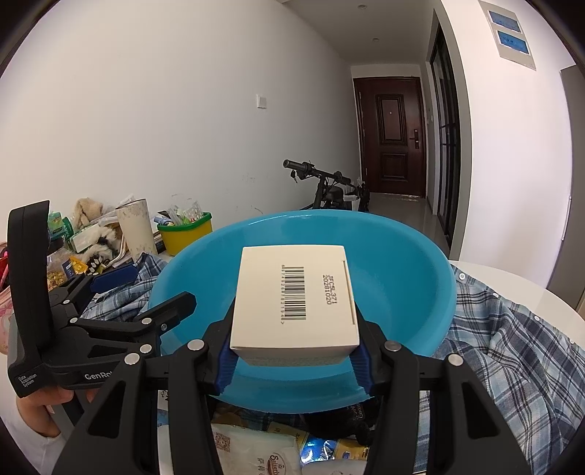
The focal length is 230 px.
**Question:** Let me know the depth of pixel (281, 420). Give it in m.
**Answer:** ~0.156 meters.

**Question:** distance from camera to the cream cardboard box near (294, 305) (m)?
**Answer:** ~0.089 meters.

**Question:** Need depth of the blue plastic basin near (410, 263) from the camera. Give it in m.
**Answer:** ~0.254 meters.

**Question:** Check which of pixel (369, 266) and pixel (289, 423) is farther from the camera.
**Answer:** Pixel (369, 266).

